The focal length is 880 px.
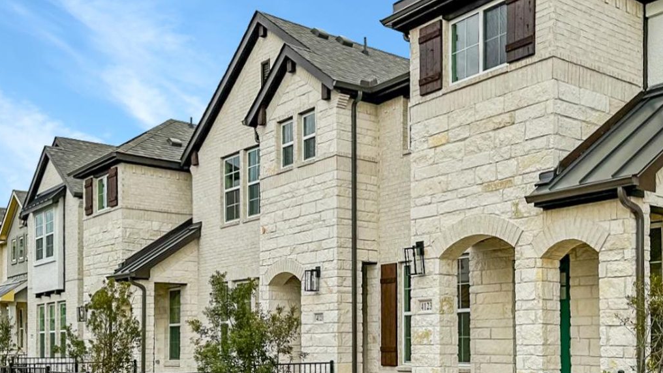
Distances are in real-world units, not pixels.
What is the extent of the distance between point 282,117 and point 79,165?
13222 millimetres

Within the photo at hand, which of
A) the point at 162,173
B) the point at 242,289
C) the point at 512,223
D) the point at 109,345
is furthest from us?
the point at 162,173

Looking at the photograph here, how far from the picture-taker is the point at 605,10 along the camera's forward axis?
13.6 meters

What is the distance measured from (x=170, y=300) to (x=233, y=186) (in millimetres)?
4100

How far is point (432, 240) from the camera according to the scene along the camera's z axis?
14.5 m

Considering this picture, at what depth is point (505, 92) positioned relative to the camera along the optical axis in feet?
44.2

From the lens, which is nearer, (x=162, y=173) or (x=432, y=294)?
(x=432, y=294)

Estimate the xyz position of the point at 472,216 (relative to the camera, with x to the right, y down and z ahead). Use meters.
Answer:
(2.21, 0.47, 13.76)

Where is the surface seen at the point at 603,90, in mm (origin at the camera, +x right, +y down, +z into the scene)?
(4199, -1487, 13378)

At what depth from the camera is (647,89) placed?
14.0 m

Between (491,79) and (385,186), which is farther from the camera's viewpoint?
(385,186)

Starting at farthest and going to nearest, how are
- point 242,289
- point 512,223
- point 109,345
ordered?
point 109,345 > point 242,289 > point 512,223

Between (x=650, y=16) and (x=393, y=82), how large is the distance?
17.4ft

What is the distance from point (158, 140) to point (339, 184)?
1066 centimetres

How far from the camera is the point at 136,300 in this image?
2407cm

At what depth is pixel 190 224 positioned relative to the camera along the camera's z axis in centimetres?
2527

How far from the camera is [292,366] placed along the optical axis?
18.6 meters

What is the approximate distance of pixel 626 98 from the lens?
45.2ft

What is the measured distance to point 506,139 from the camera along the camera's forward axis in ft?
43.8

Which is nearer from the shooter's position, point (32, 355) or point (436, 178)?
point (436, 178)

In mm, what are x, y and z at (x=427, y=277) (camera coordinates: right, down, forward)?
(1595, 1509, 14528)

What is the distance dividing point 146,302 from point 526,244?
13462mm

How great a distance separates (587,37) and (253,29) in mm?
10734
